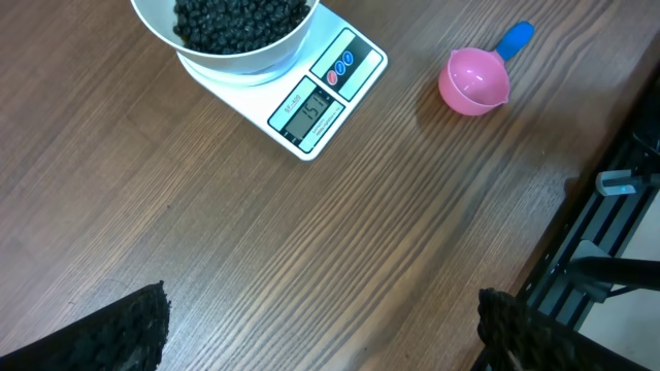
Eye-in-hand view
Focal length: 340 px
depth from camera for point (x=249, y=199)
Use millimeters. 353 millimeters
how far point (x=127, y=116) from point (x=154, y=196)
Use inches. 3.7 inches
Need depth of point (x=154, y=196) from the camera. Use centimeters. 34.9 centimeters
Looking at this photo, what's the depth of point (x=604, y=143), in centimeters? 38.4 centimeters
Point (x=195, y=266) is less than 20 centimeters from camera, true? no
